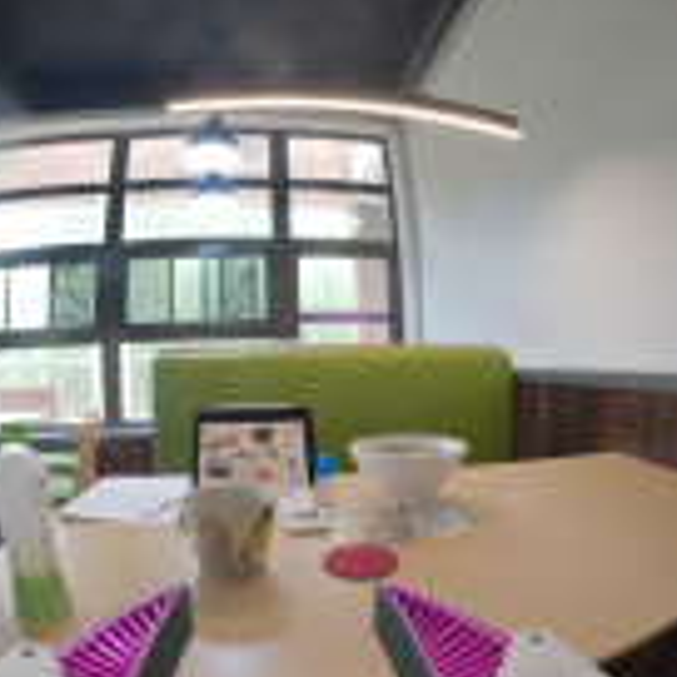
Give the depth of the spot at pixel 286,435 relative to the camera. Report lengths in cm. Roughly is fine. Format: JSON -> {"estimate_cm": 87}
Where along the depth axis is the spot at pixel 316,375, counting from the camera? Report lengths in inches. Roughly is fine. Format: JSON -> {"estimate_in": 57}
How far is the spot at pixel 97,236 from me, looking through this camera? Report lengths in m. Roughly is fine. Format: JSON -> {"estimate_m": 3.01}
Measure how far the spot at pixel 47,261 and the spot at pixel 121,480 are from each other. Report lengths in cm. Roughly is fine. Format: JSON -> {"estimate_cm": 284}
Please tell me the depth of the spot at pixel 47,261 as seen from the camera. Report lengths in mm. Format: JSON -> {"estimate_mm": 2821}
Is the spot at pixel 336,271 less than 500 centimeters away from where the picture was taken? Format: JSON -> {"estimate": true}
